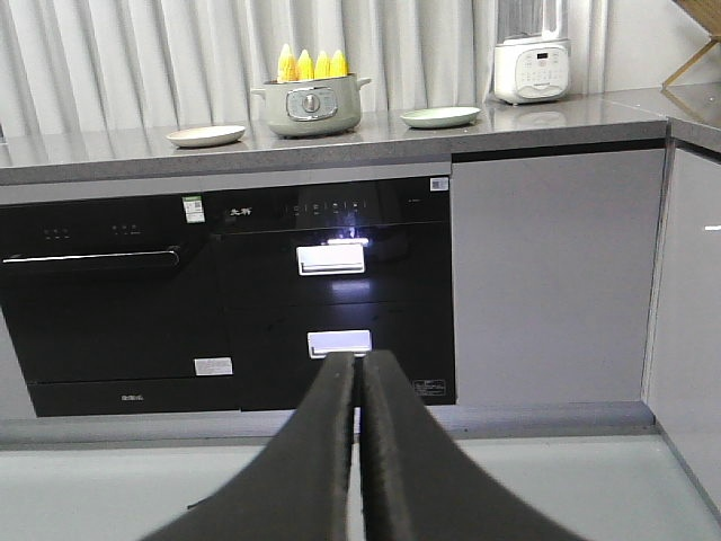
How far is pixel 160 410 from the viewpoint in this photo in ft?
5.152

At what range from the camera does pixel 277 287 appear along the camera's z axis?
4.635 feet

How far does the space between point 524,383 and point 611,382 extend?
21.5 centimetres

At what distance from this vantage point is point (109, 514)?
1377 mm

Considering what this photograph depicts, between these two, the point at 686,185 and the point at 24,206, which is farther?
the point at 24,206

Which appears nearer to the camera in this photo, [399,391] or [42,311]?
[399,391]

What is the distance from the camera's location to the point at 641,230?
1.285 m

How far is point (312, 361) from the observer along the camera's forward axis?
4.868ft

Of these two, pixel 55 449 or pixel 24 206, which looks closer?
pixel 24 206

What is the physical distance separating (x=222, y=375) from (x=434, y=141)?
835 mm

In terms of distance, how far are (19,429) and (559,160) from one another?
5.364ft

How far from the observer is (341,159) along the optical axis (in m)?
1.273

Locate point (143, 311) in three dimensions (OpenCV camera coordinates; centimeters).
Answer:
(-56.1, 14.9, 145.4)

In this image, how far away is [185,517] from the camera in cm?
6.1

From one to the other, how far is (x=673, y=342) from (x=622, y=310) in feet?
0.451

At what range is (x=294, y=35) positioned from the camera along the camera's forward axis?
1759 millimetres

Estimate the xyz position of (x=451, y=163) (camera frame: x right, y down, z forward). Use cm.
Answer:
(20.5, -20.4, 127.0)
